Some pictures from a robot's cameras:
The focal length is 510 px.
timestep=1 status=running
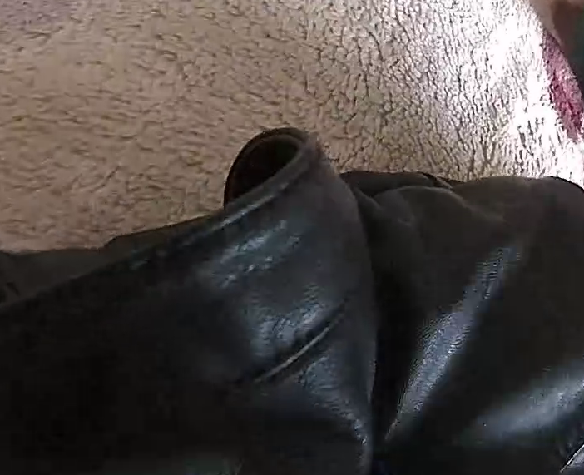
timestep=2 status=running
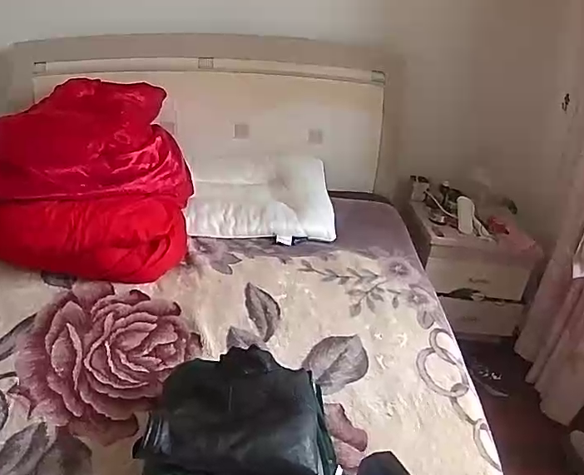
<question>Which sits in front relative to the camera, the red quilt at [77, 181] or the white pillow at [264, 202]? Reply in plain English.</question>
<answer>Out of the red quilt at [77, 181] and the white pillow at [264, 202], closest to the camera is the red quilt.</answer>
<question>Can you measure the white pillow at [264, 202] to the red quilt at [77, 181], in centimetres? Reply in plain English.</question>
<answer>Taking depth into account, the white pillow at [264, 202] and the red quilt at [77, 181] are 63.7 centimeters apart.</answer>
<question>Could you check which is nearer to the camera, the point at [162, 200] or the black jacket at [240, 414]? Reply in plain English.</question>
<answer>Out of the point at [162, 200] and the black jacket at [240, 414], closest to the camera is the black jacket at [240, 414].</answer>
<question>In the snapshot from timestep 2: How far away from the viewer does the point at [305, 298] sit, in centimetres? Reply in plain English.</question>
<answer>Looking through the camera, the point at [305, 298] is about 131.3 centimeters away.</answer>
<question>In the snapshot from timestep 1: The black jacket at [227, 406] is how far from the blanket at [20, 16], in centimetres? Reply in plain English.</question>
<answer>From the blanket at [20, 16] to the black jacket at [227, 406] it is 11.1 centimeters.</answer>
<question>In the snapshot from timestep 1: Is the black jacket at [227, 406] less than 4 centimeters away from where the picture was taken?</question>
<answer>No</answer>
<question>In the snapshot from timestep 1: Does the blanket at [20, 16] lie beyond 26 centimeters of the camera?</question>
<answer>No</answer>
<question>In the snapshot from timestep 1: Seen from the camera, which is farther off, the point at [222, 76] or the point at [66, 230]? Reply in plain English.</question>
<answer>Seen from the camera, of the point at [222, 76] and the point at [66, 230] the further one is the point at [222, 76].</answer>
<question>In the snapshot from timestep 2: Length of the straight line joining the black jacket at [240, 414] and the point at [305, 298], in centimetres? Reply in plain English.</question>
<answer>The straight-line distance between the black jacket at [240, 414] and the point at [305, 298] is 56.1 centimeters.</answer>
